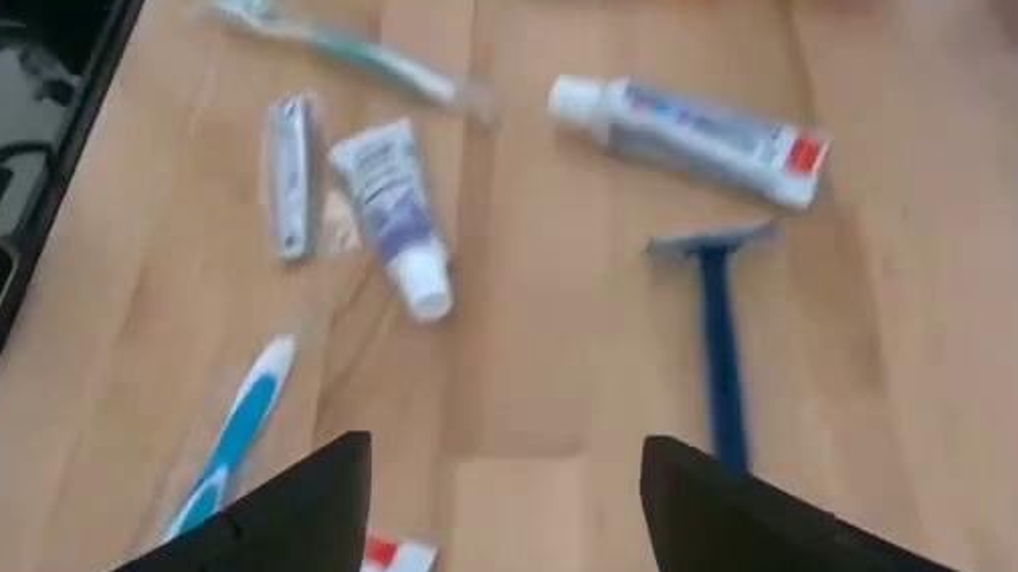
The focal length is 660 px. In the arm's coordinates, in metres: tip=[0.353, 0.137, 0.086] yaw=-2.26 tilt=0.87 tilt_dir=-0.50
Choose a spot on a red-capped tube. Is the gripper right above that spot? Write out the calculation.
Red-capped tube: at (685, 132)
Where the gripper would land: (565, 562)
Error right in the image ≈ 0.055 m
Error up in the image ≈ 0.145 m
Image right, in the arm's axes = (cos(yaw), sin(yaw)) = (cos(-2.26), sin(-2.26)) = (-0.636, -0.772)
Image up, in the arm's axes = (-sin(yaw), cos(yaw)) = (0.772, -0.636)
Move = error right × image right + error up × image up = 0.055 × (-0.636, -0.772) + 0.145 × (0.772, -0.636) = (0.077, -0.135) m
Goal = tip + move = (0.353, 0.137) + (0.077, -0.135) = (0.430, 0.002) m
Length of the move = √(0.077² + (-0.135)²) = 0.155 m
Lined up (within 0.02 m)? 0.155 ≥ 0.02, so no
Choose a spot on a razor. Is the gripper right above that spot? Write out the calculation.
Razor: at (720, 342)
Where the gripper would land: (565, 562)
Error right in the image ≈ 0.054 m
Error up in the image ≈ 0.065 m
Image right, in the arm's axes = (cos(yaw), sin(yaw)) = (cos(-2.26), sin(-2.26)) = (-0.636, -0.772)
Image up, in the arm's axes = (-sin(yaw), cos(yaw)) = (0.772, -0.636)
Move = error right × image right + error up × image up = 0.054 × (-0.636, -0.772) + 0.065 × (0.772, -0.636) = (0.016, -0.083) m
Goal = tip + move = (0.353, 0.137) + (0.016, -0.083) = (0.369, 0.054) m
Length of the move = √(0.016² + (-0.083)²) = 0.085 m
Lined up (within 0.02 m)? 0.085 ≥ 0.02, so no
